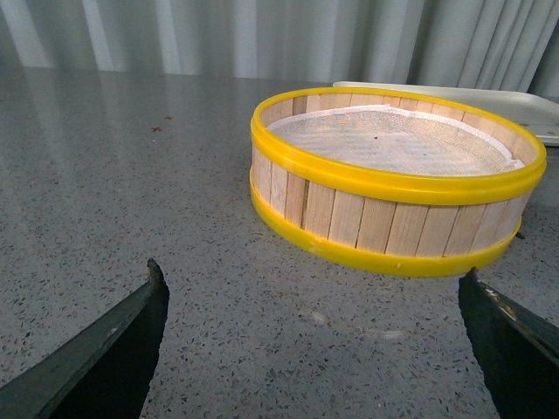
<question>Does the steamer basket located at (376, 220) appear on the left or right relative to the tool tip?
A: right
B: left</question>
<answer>A</answer>
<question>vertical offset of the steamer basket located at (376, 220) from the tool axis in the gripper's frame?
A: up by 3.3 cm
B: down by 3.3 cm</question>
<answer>B</answer>
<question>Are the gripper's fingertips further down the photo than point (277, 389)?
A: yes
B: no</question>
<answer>B</answer>
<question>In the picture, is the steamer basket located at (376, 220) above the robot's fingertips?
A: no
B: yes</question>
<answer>B</answer>
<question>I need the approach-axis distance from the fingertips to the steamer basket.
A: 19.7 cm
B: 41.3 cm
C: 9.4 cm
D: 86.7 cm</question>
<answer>C</answer>
